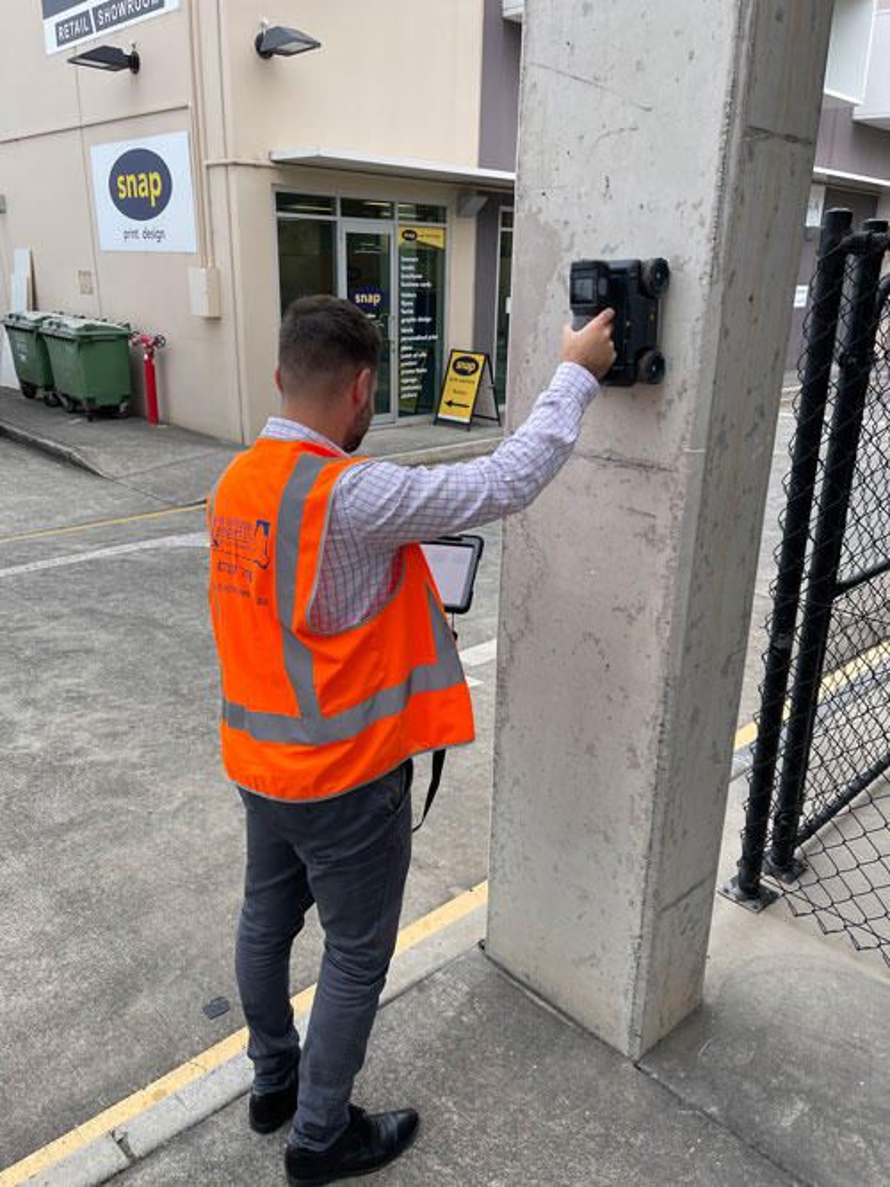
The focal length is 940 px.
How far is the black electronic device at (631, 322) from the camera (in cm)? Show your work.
Edge pixels: (620, 260), (620, 387)
Real span ≈ 25.6 cm
Span in the image = 387 - 260 = 127 px
Depth = focal length × real span / span in the image = 940 × 25.6 / 127 = 189.5 cm
